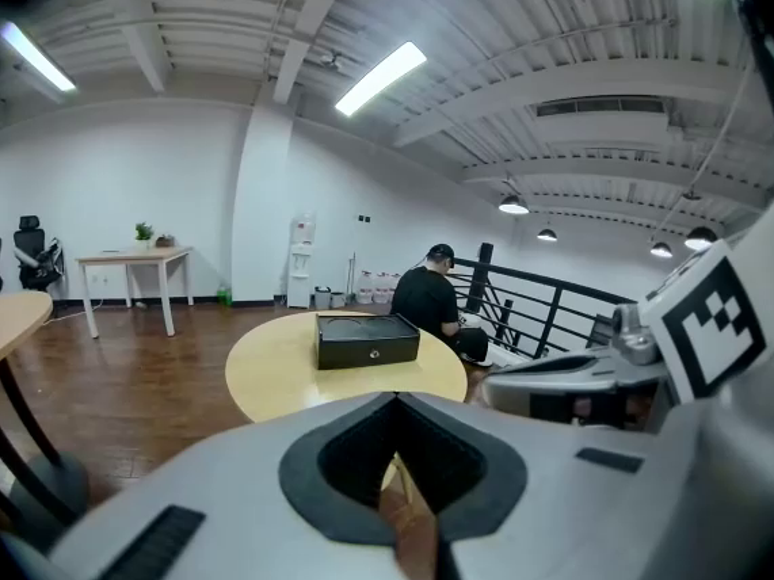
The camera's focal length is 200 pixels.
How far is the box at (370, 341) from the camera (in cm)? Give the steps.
True span: about 23.5 cm
Endpoints: (317, 343), (419, 340)
Span in pixels = sqrt((419 - 317)^2 + (343 - 340)^2) = 102 px
Depth = focal length * true span / span in pixels = 200 * 23.5 / 102 = 46.1 cm
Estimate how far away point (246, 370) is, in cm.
35.7
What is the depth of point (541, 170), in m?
2.679
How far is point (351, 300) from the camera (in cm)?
327.3
